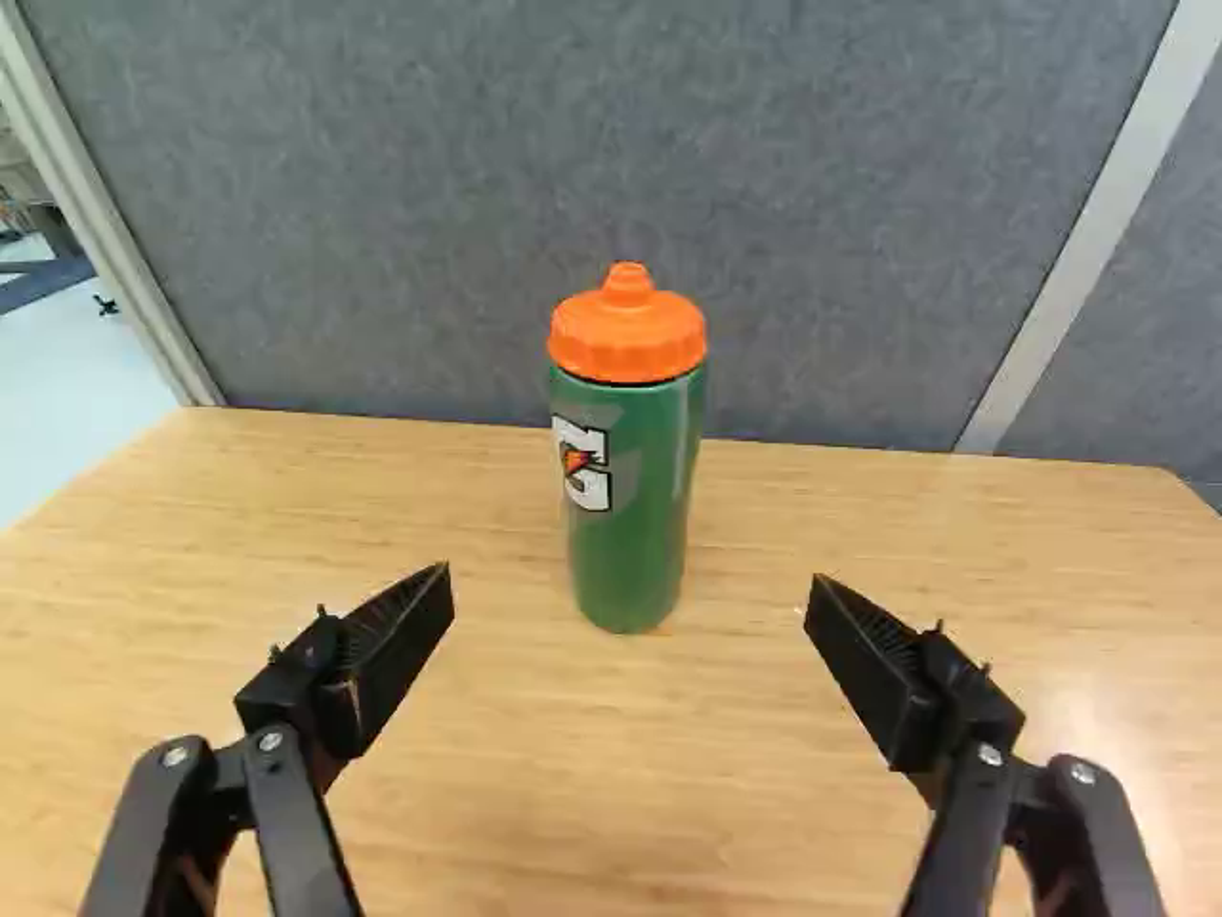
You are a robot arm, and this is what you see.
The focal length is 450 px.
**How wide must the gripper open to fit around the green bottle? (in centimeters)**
Best guess: 6.7 cm.

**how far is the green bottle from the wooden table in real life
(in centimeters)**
The distance is about 14.8 cm.

